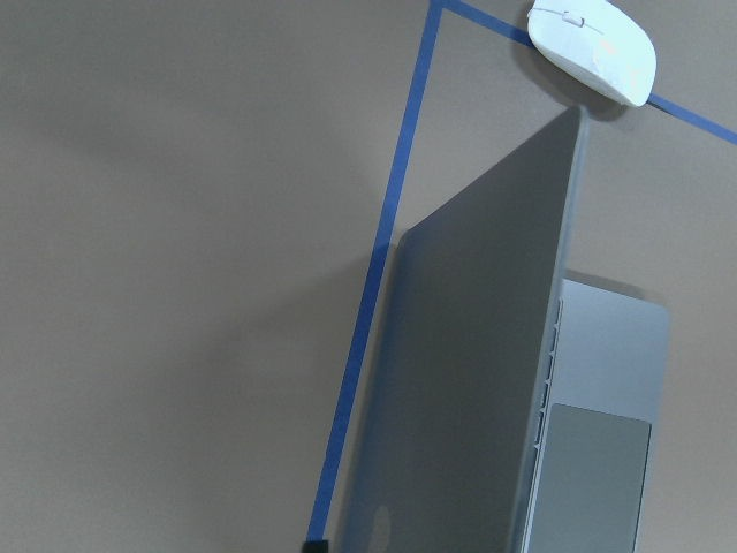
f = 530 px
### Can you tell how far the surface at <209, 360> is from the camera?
The camera sees the surface at <209, 360> at a depth of 29.9 cm.

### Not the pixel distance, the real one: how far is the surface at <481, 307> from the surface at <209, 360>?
The surface at <481, 307> and the surface at <209, 360> sit about 16.4 cm from each other.

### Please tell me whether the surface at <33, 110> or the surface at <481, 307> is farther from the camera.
Checking the surface at <33, 110> against the surface at <481, 307>, the farther from the camera turns out to be the surface at <33, 110>.

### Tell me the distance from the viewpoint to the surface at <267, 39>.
Along the camera's viewing axis, the surface at <267, 39> is 32.2 cm out.

